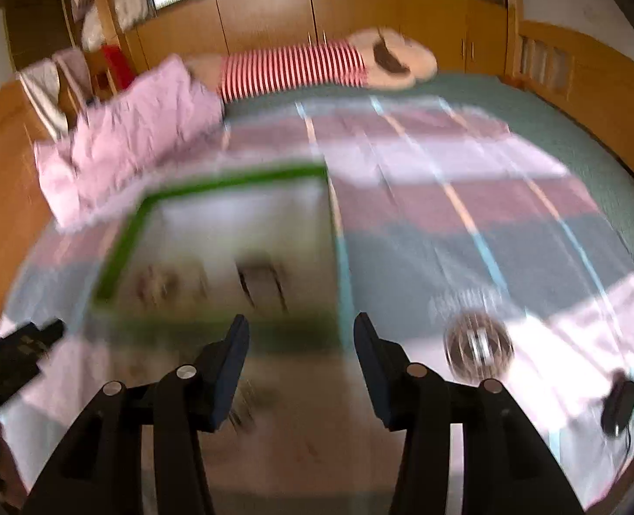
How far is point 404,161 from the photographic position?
0.435 meters

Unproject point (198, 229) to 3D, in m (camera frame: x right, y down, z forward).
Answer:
(-0.175, -0.041, 0.370)

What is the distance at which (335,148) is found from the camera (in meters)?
0.481

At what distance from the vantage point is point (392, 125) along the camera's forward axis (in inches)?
21.11

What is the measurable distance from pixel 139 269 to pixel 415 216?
0.391 meters

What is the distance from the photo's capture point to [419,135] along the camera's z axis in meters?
0.498

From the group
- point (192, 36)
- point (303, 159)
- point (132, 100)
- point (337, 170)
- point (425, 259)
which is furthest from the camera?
point (192, 36)

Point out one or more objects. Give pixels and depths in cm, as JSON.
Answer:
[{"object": "box", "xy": [120, 251], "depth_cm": 28.2}]

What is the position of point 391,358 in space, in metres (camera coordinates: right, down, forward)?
(0.025, 0.034, 0.083)

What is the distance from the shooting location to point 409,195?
37.5 centimetres

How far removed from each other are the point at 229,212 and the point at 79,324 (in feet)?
0.989

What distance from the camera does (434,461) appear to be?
42 mm

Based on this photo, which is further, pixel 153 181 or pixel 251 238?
pixel 153 181

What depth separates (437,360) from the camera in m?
0.224

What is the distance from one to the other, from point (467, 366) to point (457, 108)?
0.673 meters

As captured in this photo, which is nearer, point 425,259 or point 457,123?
point 425,259

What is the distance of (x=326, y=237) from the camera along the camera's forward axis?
1.097 ft

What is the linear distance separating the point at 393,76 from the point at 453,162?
50.5 cm
